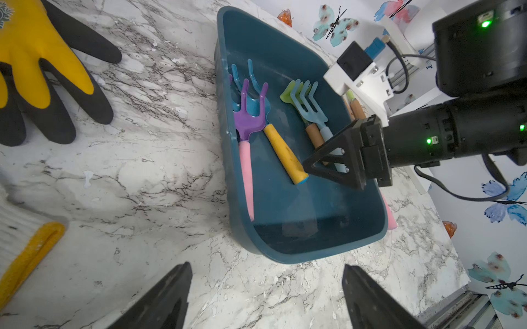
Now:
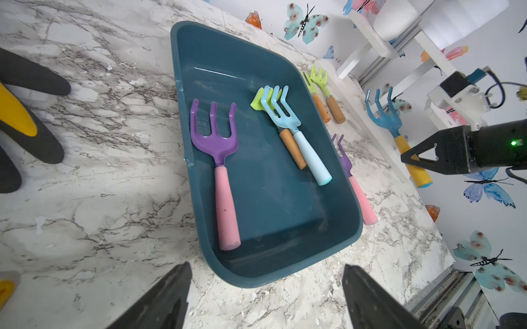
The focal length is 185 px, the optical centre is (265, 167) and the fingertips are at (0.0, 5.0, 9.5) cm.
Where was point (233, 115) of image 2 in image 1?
[264, 95]
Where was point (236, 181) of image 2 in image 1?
[259, 165]
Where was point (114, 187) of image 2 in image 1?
[154, 155]
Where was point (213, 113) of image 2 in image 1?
[244, 91]
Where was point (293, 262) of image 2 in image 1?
[315, 249]
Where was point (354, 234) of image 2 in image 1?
[378, 232]
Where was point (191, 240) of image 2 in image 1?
[220, 216]
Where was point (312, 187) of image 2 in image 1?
[334, 185]
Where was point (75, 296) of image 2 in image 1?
[116, 249]
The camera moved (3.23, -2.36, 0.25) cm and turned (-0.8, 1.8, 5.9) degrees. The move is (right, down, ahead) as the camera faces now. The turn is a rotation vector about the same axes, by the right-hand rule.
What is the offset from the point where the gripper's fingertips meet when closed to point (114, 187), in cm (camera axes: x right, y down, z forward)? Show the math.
Same point in image 1: (154, 155)
Lens distortion: small
With the camera's turn undone = (154, 155) rotated by (0.8, -1.8, -5.9) degrees = (145, 164)
Parallax in x = 145 − 114 = 31 px
Pixels from centre = 145 − 265 = -120 px
Depth = (focal length × move right − pixels from centre × move ahead) ÷ parallax = (185 × 3.23 − (-120) × 0.25) ÷ 31 = (597.55 − (-30)) ÷ 31 = 627.55 ÷ 31 = 20.2 cm
Right of the camera ≈ -16.6 cm
Down from the camera ≈ 2.1 cm
From the fingertips = (right, down, depth) − fingertips = (-16.6, 2.1, 20.2) − (0.0, 5.0, 9.5) = (-16.6, -2.9, 10.7) cm
Is that point where the fingertips would close? no
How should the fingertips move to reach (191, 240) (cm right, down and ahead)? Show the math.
Same point in image 1: (220, 216)
Lens distortion: small
With the camera's turn undone = (220, 216) rotated by (0.8, -1.8, -5.9) degrees = (219, 218)
Parallax in x = 219 − 191 = 28 px
Pixels from centre = 219 − 265 = -46 px
Depth = (focal length × move right − pixels from centre × move ahead) ÷ parallax = (185 × 3.23 − (-46) × 0.25) ÷ 28 = (597.55 − (-11.5)) ÷ 28 = 609.05 ÷ 28 = 21.8 cm
Right of the camera ≈ -8.8 cm
Down from the camera ≈ 8.1 cm
From the fingertips = (right, down, depth) − fingertips = (-8.8, 8.1, 21.8) − (0.0, 5.0, 9.5) = (-8.8, 3.1, 12.3) cm
Is that point where the fingertips would close? no
